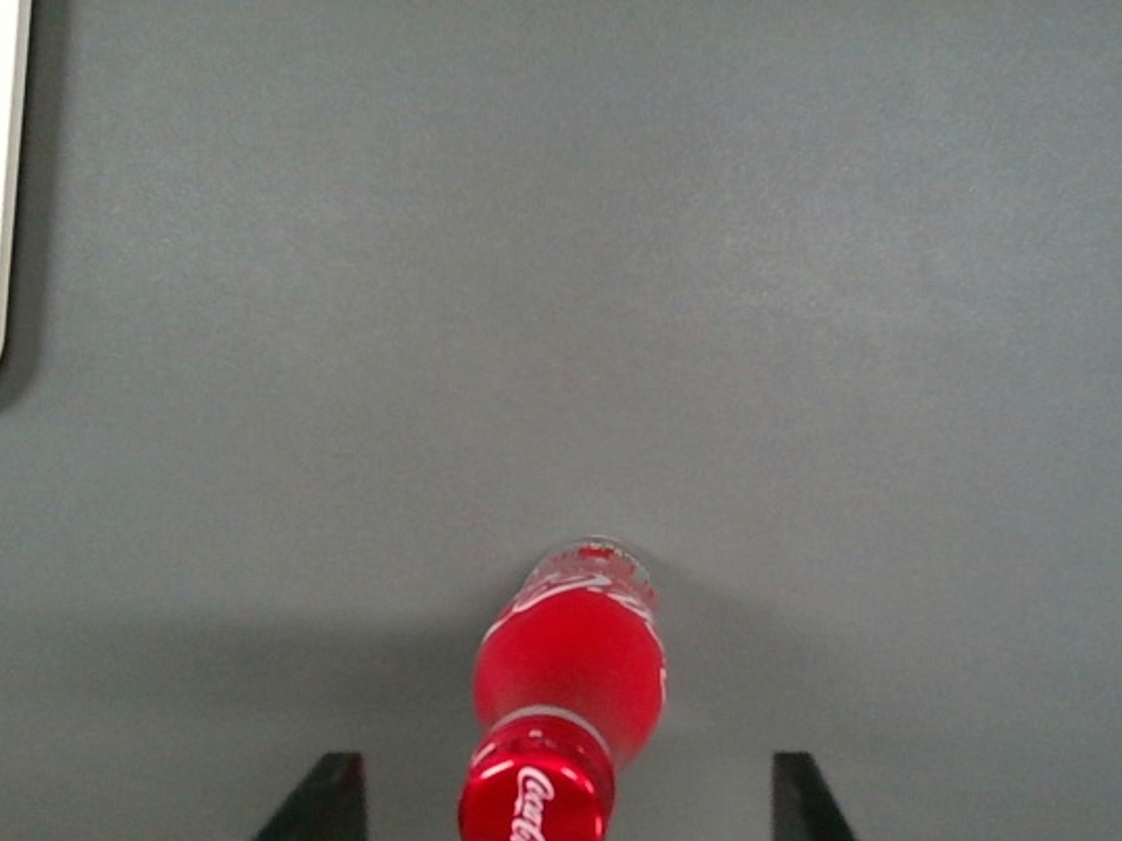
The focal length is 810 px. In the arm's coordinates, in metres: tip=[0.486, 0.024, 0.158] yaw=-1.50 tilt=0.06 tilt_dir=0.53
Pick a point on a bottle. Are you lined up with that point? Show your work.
Bottle: pixel (569, 665)
Spot straight below the gripper: (559, 776)
Offset right in the image ≈ 0.000 m
Offset up in the image ≈ 0.015 m
Image right, in the arm's axes = (cos(yaw), sin(yaw)) = (cos(-1.50), sin(-1.50)) = (0.071, -0.997)
Image up, in the arm's axes = (-sin(yaw), cos(yaw)) = (0.997, 0.071)
Move = offset right × image right + offset up × image up = 0.000 × (0.071, -0.997) + 0.015 × (0.997, 0.071) = (0.015, 0.001) m
New position = tip + move = (0.486, 0.024) + (0.015, 0.001) = (0.501, 0.025) m
Distance to move = √(0.015² + 0.001²) = 0.015 m
Lined up (within 0.02 m)? 0.015 < 0.02, so yes
